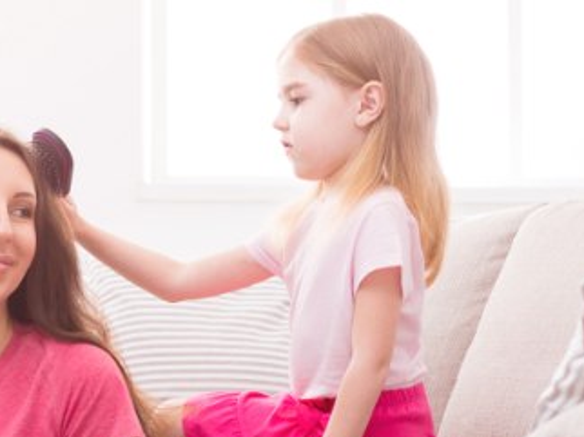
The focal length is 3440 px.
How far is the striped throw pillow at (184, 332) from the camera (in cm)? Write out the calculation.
Endpoints: (88, 295), (288, 318)
Actual size: about 27.8 cm
Apparent size = sqrt((288 - 88)^2 + (318 - 295)^2) = 201 px
Distance = focal length * actual size / apparent size = 3440 * 27.8 / 201 = 475.8 cm
